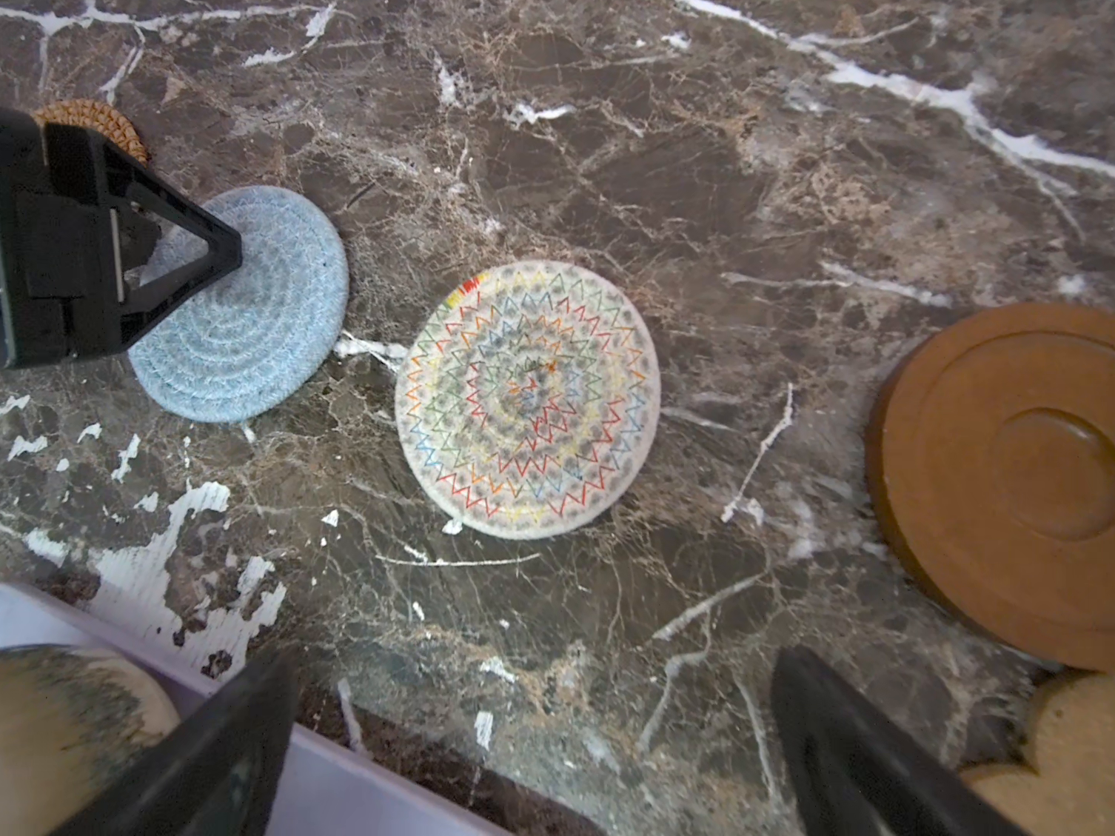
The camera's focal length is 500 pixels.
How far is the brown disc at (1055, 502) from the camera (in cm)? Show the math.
Actual size ≈ 10.9 cm
Edge pixels: (1055, 304), (1055, 660)
Size in pixels = 660 - 304 = 356 px
Depth = focal length * actual size / size in pixels = 500 * 10.9 / 356 = 15.3 cm
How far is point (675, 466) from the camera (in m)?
0.189
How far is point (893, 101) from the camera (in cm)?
20.6
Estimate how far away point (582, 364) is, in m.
0.196
